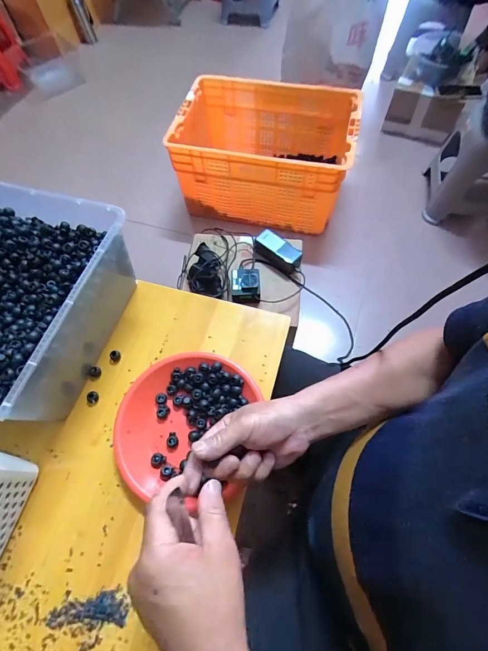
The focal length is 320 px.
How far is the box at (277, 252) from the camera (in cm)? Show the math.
Endpoints: (256, 237), (299, 267)
True size ≈ 14.1 cm
Size in pixels = sqrt((299 - 256)^2 + (267 - 237)^2) = 52 px
Depth = focal length * true size / size in pixels = 320 * 14.1 / 52 = 86.8 cm
